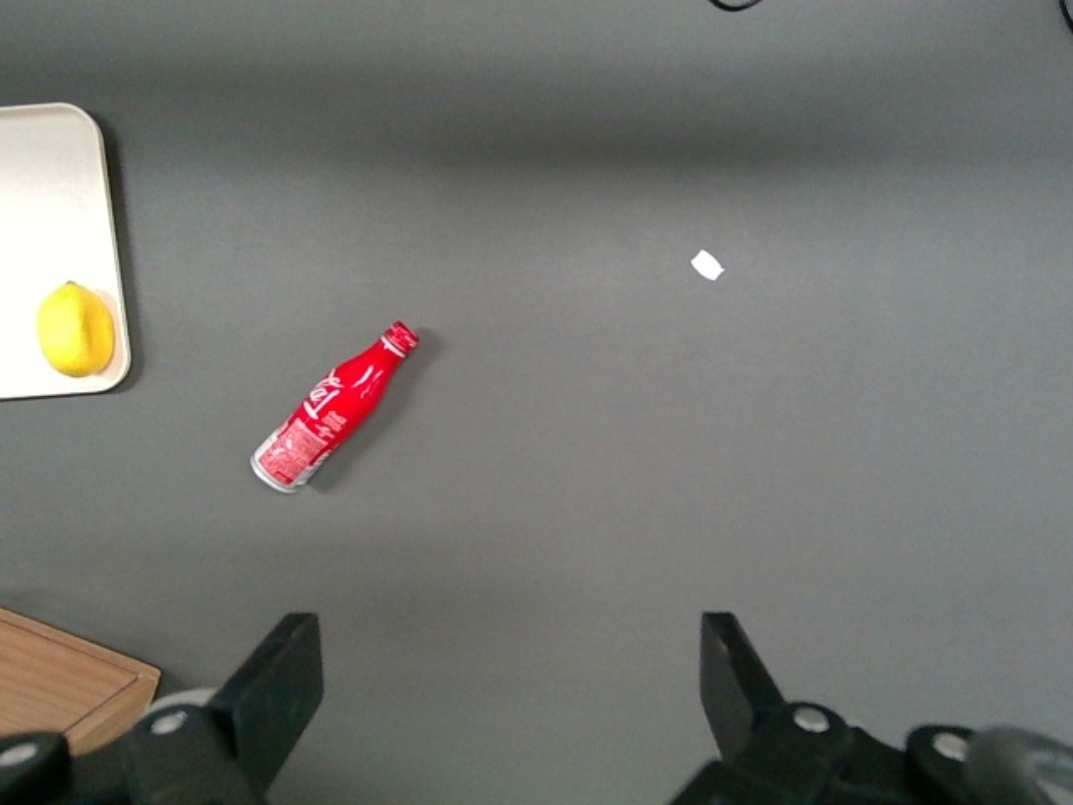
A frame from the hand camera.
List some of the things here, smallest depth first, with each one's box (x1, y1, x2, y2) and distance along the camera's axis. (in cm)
1. red soda bottle: [250, 322, 419, 493]; 54.5 cm
2. small white paper piece: [691, 250, 724, 280]; 57.8 cm

